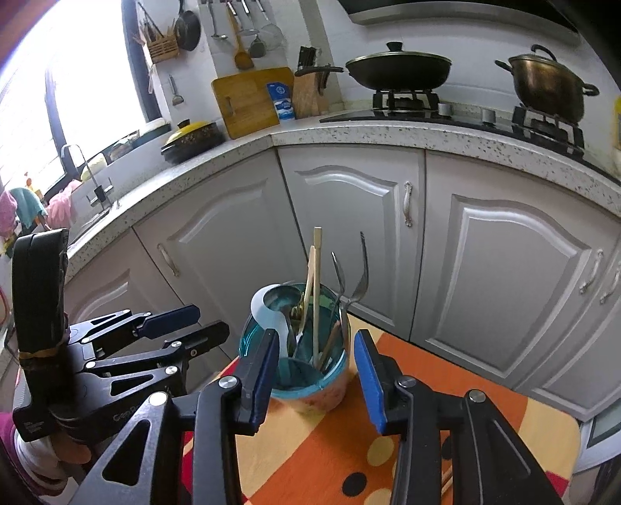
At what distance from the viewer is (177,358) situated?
0.396 feet

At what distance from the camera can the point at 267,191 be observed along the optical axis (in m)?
0.69

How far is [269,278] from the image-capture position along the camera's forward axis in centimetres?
83.7

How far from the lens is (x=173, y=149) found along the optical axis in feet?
2.23

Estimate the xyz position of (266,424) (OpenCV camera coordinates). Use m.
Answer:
(-0.063, 0.206, 0.281)

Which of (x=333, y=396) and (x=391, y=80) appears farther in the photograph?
(x=391, y=80)

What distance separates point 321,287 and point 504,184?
0.37 metres

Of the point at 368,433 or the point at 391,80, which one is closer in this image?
the point at 368,433

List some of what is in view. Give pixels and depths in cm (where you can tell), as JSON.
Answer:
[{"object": "orange-patterned table", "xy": [499, 399], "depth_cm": 21.9}, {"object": "blue-rimmed utensil cup", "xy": [299, 365], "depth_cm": 24.6}, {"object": "fork", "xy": [360, 292]}]

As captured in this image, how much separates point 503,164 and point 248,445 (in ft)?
1.87

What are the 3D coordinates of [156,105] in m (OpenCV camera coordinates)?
(-0.739, -0.803, 0.735)

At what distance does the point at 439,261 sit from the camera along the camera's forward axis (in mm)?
512

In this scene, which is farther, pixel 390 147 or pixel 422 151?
pixel 390 147

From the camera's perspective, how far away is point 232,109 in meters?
0.73

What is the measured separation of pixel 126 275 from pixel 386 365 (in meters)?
0.62

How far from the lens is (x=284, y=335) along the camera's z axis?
0.902 feet

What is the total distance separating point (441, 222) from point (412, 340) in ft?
1.59

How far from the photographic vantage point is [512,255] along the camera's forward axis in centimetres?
35.5
